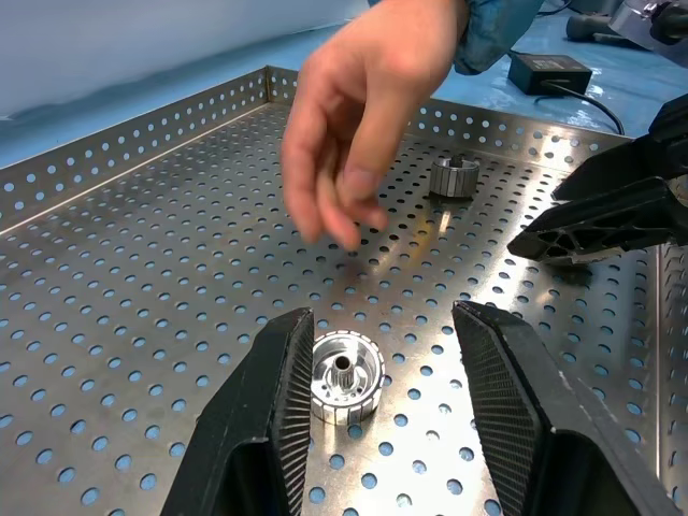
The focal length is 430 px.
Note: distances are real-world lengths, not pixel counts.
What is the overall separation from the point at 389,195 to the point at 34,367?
24.7 cm

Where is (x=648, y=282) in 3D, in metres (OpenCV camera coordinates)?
(0.186, 0.013, 0.258)

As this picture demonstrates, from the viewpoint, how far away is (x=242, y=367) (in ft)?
0.258

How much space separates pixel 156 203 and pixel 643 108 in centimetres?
50.3

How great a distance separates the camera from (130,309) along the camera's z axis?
9.28 inches

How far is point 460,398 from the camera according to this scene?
0.652 feet

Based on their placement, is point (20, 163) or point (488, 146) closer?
point (20, 163)

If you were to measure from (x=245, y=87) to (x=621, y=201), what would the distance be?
0.382 meters

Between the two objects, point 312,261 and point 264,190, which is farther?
point 264,190

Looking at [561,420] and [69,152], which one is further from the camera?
[69,152]

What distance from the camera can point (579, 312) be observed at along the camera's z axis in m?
0.238

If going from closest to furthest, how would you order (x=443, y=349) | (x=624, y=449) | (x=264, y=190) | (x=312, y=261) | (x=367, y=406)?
1. (x=624, y=449)
2. (x=367, y=406)
3. (x=443, y=349)
4. (x=312, y=261)
5. (x=264, y=190)

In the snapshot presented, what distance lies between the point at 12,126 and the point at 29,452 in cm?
36.0

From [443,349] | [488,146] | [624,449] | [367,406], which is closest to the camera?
[624,449]

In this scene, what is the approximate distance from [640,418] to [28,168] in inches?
15.58

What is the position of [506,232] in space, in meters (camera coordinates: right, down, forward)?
(0.113, -0.020, 0.295)

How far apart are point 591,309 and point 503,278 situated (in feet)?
0.165

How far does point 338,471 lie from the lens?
0.561ft

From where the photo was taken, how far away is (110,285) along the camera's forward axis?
0.248 m

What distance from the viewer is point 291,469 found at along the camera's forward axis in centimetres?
7.1

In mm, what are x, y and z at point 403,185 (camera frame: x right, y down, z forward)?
(47, -61, 342)

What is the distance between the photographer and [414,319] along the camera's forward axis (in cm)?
23.3

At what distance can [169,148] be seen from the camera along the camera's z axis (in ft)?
1.245
